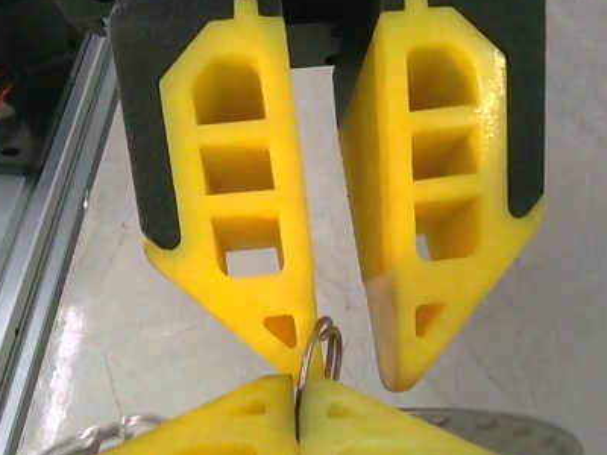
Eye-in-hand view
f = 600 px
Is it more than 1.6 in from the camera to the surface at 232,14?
yes
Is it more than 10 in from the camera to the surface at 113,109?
yes
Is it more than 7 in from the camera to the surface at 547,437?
yes
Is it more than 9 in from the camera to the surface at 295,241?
no
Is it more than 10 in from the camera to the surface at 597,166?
yes
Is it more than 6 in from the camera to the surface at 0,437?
yes
